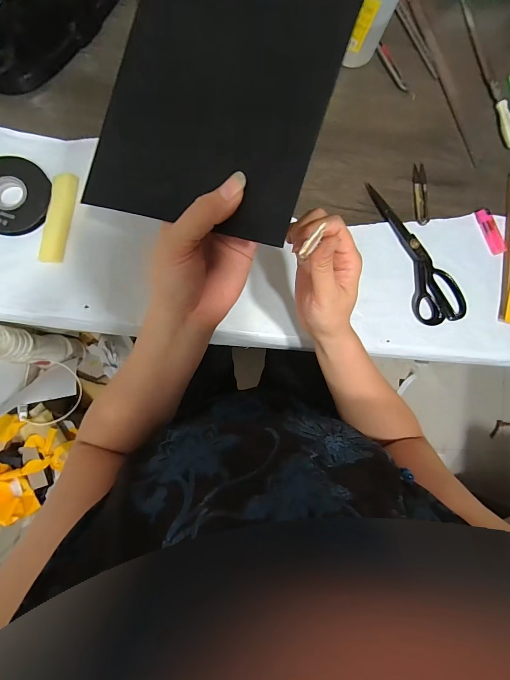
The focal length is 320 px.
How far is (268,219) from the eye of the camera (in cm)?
19.8

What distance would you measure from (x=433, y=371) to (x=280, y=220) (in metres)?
1.244

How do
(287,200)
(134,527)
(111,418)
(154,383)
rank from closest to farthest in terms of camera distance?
(287,200) < (134,527) < (154,383) < (111,418)

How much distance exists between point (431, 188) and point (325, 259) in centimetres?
37.9

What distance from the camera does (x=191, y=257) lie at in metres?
0.216

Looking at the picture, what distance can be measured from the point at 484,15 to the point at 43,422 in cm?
122.2

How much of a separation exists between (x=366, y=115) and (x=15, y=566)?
0.693 metres

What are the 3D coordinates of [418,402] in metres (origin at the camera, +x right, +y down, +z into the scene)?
(0.643, 0.244, 1.240)

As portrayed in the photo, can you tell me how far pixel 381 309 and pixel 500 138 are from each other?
375 millimetres

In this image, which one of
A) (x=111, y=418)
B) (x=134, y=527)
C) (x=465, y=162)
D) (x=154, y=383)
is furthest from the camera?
(x=465, y=162)

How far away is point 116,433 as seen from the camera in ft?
1.072

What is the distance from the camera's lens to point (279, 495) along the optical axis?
0.777 feet

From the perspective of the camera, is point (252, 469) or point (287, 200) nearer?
point (287, 200)

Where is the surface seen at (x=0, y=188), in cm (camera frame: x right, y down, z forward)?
(-34.3, -20.5, 42.6)

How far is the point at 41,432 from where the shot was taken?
783 mm

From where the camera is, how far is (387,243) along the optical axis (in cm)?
49.1

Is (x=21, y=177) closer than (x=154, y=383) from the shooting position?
No

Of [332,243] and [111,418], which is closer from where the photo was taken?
[332,243]

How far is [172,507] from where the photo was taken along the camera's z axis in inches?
9.21

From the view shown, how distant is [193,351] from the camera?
278mm

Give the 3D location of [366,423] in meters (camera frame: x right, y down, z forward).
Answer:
(0.138, 0.103, 0.390)

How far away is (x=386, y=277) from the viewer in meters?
0.488

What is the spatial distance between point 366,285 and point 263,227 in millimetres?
332
